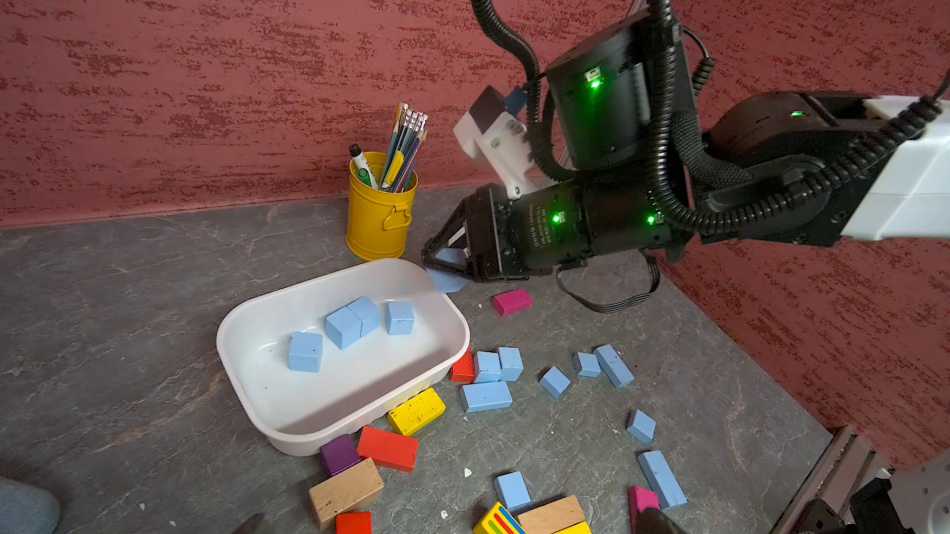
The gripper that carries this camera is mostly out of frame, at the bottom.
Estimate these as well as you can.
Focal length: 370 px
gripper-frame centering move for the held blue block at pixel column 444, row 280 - left 9 mm, down 34 mm
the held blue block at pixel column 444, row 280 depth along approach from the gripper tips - 259 mm
